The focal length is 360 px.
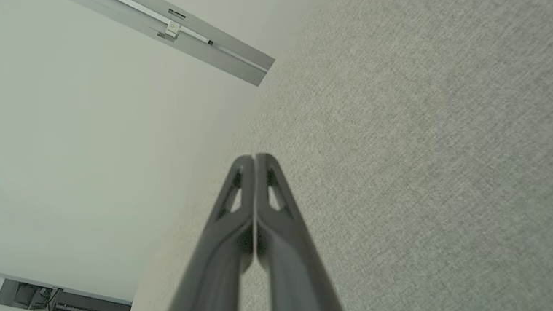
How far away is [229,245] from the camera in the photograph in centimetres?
7.5

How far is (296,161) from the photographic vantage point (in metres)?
0.302

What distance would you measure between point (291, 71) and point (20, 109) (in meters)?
0.713

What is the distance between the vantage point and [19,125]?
78.9 cm

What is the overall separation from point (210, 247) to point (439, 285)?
0.141m

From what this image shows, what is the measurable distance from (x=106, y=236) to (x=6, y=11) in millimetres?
685

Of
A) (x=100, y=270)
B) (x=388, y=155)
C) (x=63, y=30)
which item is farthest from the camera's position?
(x=100, y=270)

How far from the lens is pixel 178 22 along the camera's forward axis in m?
0.705

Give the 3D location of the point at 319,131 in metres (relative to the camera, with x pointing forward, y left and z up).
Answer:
(0.289, -0.034, 0.019)

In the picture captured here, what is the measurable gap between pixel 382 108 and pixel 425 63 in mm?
36

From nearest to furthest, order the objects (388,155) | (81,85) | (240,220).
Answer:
(240,220), (388,155), (81,85)

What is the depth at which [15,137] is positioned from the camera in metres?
0.805

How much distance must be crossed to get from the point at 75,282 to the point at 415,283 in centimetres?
130.6

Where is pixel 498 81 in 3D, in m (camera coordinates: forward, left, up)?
(0.180, -0.106, 0.036)

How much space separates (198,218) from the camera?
469 mm

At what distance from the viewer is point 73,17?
66.3 cm

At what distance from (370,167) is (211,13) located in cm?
58.8

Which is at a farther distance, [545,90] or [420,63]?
[420,63]

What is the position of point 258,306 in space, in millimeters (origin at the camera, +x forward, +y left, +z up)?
(285, 14, -117)

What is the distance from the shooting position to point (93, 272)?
116.6 centimetres

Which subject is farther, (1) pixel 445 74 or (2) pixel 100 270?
(2) pixel 100 270

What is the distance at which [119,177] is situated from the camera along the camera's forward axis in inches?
36.69

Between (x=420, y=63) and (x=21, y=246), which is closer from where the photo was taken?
(x=420, y=63)
